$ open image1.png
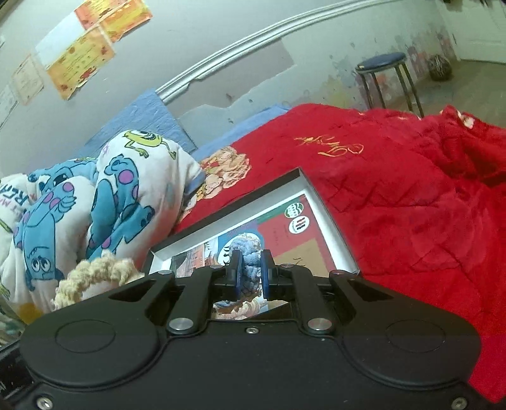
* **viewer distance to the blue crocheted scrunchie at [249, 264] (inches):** 5.2
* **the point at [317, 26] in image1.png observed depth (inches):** 42.3
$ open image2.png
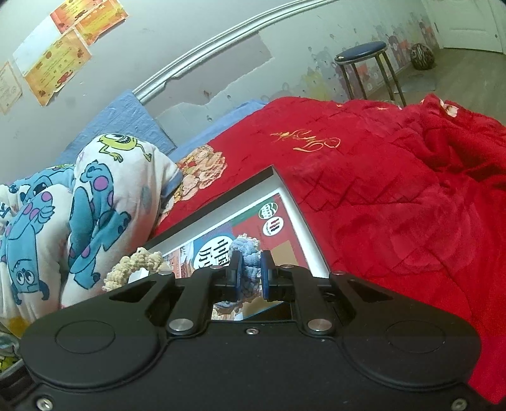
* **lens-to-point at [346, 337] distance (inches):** 1.9
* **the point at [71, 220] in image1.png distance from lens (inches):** 15.6
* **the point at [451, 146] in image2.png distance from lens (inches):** 7.6
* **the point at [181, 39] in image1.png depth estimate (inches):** 37.0
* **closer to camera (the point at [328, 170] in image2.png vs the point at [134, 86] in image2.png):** point at [328, 170] in image2.png
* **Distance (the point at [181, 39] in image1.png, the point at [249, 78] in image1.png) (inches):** 16.2
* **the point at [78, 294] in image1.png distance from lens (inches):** 4.0
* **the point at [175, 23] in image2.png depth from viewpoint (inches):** 34.7
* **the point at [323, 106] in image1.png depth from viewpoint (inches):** 25.6
